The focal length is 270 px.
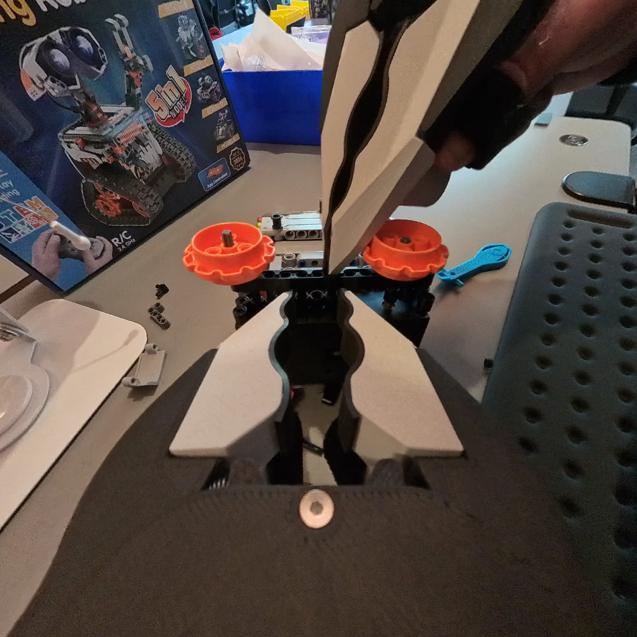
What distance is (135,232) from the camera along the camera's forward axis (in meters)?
0.350

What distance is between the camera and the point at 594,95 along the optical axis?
1.374 m

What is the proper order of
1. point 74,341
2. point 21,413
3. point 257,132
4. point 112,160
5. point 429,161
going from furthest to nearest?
point 257,132
point 112,160
point 74,341
point 21,413
point 429,161

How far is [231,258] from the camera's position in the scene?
113 millimetres

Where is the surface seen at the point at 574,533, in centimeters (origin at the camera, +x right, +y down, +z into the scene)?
(13.4, 11.2, 14.3)

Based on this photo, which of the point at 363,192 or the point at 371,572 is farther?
the point at 363,192

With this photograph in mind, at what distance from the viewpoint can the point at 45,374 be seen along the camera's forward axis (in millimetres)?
251

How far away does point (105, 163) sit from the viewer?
299mm

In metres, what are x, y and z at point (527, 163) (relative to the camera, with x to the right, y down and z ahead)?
(0.286, -0.212, 0.374)

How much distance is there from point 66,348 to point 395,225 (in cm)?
32.7

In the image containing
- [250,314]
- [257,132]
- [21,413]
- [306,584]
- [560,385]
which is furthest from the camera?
[257,132]

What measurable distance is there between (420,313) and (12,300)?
0.454 m

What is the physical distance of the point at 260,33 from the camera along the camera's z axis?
36.7 centimetres

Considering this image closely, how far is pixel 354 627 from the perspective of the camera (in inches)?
1.47

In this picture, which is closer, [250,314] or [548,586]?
[548,586]

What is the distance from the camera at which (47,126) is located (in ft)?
0.838

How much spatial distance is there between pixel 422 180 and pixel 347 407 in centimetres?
10.6

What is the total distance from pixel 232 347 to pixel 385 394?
0.052 metres

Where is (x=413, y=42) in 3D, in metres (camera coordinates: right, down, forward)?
(0.033, -0.096, 0.095)

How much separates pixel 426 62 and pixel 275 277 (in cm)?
9.7

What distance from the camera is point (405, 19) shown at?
0.112m

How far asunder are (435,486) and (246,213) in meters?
0.388

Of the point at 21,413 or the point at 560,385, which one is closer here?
the point at 560,385
